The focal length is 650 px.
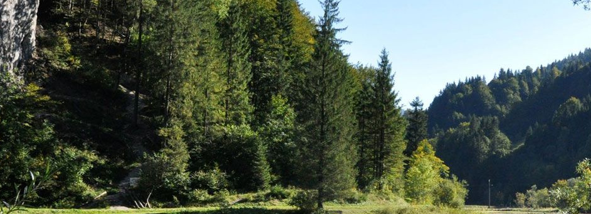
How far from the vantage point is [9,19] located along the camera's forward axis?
48.2 meters

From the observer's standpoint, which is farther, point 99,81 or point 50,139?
point 99,81

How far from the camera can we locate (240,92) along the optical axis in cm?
5825

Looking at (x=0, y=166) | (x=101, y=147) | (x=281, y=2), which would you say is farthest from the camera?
(x=281, y=2)

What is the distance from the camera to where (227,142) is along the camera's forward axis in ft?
172

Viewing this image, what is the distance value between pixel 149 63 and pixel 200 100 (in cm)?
492

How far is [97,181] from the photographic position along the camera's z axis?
45.8 meters

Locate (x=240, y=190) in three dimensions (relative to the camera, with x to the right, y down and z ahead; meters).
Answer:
(-4.12, 6.35, 50.18)

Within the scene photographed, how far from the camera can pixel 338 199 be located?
167ft

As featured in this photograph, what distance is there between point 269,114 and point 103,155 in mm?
16860

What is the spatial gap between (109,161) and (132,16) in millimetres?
17675

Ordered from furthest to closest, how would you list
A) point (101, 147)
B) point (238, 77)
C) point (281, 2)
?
point (281, 2) → point (238, 77) → point (101, 147)

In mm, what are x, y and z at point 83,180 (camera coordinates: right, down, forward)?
(-14123, 4913, 45350)

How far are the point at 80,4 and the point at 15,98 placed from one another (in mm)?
22189

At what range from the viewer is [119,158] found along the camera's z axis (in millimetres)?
49077

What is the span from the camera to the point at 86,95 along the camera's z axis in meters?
54.0

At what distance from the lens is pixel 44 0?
61835 mm

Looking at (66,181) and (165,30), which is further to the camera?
(165,30)

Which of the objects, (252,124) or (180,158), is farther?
(252,124)

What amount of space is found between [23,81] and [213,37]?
51.8ft

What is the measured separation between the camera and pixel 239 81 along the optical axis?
194 ft

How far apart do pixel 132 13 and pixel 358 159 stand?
79.5 feet

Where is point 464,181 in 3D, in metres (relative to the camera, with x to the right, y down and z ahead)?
(17.73, 7.86, 66.55)
